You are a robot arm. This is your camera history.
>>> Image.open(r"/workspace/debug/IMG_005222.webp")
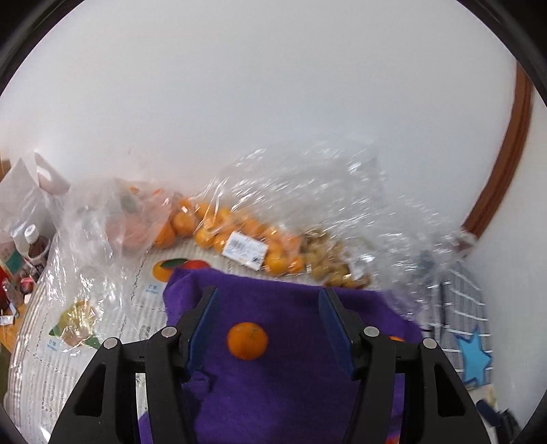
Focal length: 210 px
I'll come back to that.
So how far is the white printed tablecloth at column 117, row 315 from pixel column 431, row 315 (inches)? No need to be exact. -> 18 in
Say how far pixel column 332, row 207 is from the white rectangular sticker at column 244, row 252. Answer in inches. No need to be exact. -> 6 in
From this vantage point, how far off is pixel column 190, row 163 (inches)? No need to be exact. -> 13 in
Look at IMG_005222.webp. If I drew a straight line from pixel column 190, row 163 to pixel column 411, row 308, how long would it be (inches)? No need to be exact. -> 17 in
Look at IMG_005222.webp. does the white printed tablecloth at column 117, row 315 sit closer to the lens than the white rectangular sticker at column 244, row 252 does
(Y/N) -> Y
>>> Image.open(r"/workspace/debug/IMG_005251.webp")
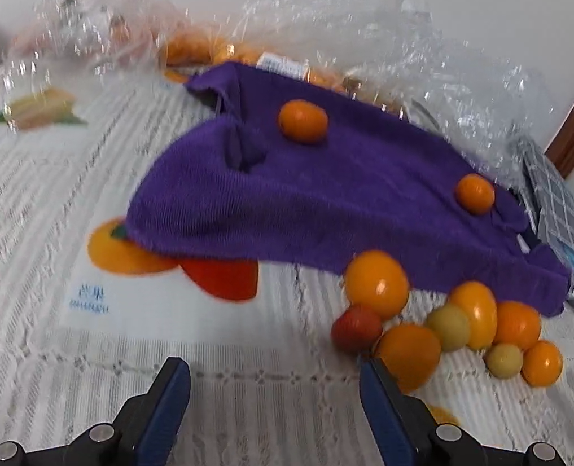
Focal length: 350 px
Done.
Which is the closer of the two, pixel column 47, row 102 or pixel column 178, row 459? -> pixel column 178, row 459
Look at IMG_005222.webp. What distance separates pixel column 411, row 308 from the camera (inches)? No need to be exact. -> 10 in
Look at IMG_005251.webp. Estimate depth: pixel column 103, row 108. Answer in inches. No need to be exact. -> 9 in
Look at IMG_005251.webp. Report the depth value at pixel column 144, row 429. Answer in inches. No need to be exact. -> 3 in
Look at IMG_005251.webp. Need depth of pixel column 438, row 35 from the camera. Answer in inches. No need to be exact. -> 17 in
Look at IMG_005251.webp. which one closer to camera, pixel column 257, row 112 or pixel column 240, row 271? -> pixel column 240, row 271
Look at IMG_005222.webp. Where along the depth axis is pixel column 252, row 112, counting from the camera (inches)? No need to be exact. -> 11 in
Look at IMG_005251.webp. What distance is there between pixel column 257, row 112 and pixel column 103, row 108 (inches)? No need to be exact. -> 5 in
